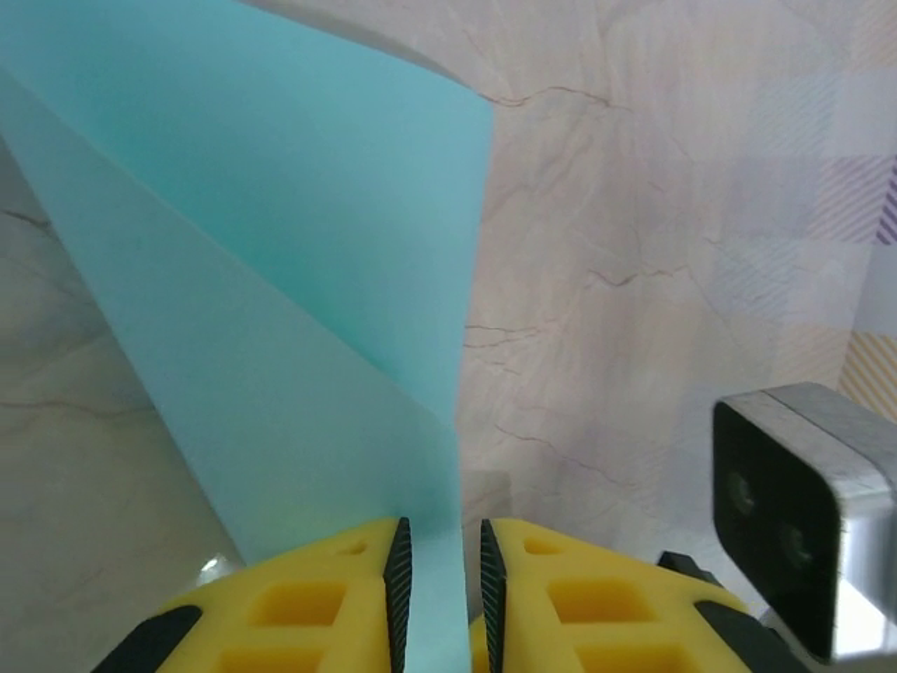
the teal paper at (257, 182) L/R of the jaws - Left.
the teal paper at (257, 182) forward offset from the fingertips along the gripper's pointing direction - 0.011 meters.
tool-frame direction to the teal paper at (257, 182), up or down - Up.
